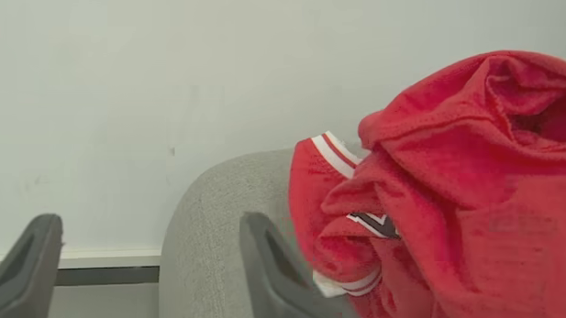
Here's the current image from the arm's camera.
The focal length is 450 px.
**Question:** If you measured straight from pixel x=370, y=242 to pixel x=489, y=180 with a ruler, what would you get?
**Answer:** 7.1 centimetres

**Question:** If I'm looking through this camera, how far away is pixel x=320, y=22?
**Answer:** 56.3 centimetres

**Question:** How far is pixel x=545, y=94 from me, looking through this camera?
**Answer:** 25.0 centimetres

**Question:** Less than 10 centimetres from the camera: is that where pixel x=560, y=214 is?
**Answer:** no

**Question:** Which is the far one, pixel x=157, y=171 or pixel x=370, y=242?
**Answer:** pixel x=157, y=171

**Question:** Estimate how far from the lens pixel x=402, y=108 is.
**Answer:** 25.5 centimetres

**Question:** From the camera, how far is pixel x=489, y=180?
**Answer:** 22.5 centimetres

